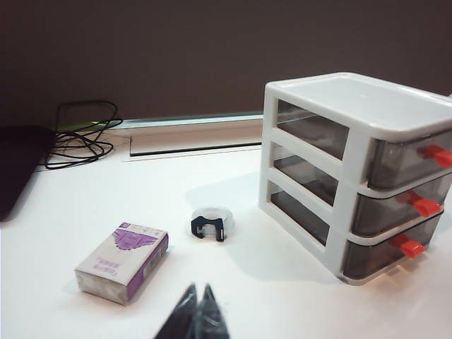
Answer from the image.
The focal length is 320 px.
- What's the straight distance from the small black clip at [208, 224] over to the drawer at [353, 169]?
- about 169 mm
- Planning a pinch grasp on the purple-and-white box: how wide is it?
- about 55 mm
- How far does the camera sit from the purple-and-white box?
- about 292 mm
